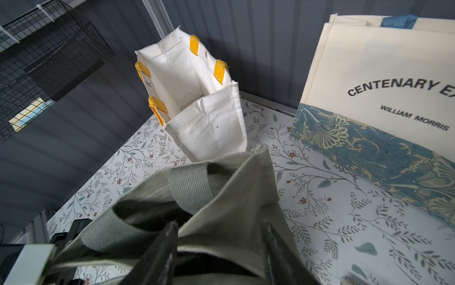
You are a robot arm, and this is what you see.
Relative to the gripper, how far over to the left or right is the bag seen at (375, 116)?
286 millimeters to the right.
How far forward is the bag seen at (375, 116), measured from the fingertips along where the gripper points?
Around 223 millimeters.
